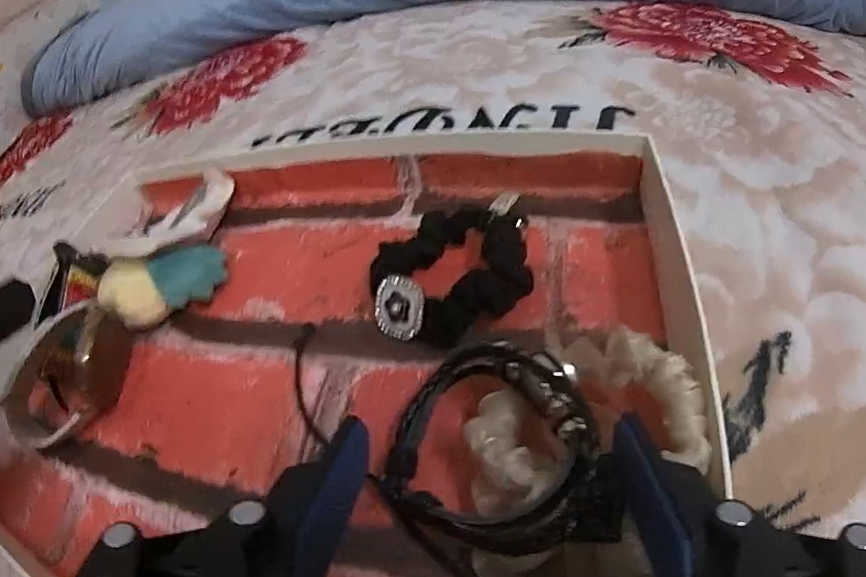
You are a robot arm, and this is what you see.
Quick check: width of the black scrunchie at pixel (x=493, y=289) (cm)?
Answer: About 5.9 centimeters.
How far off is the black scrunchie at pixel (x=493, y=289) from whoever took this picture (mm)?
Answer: Maybe 169 millimeters.
